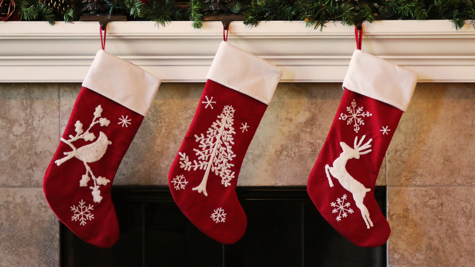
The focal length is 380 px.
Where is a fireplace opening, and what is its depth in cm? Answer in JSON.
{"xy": [186, 245], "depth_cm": 104.9}
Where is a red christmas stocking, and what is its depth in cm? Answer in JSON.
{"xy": [222, 142], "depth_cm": 91.9}
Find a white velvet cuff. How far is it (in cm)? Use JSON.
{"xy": [122, 82], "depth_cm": 91.6}
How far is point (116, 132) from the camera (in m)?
0.919
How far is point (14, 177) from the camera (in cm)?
101.9
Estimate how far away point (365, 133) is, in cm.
92.7
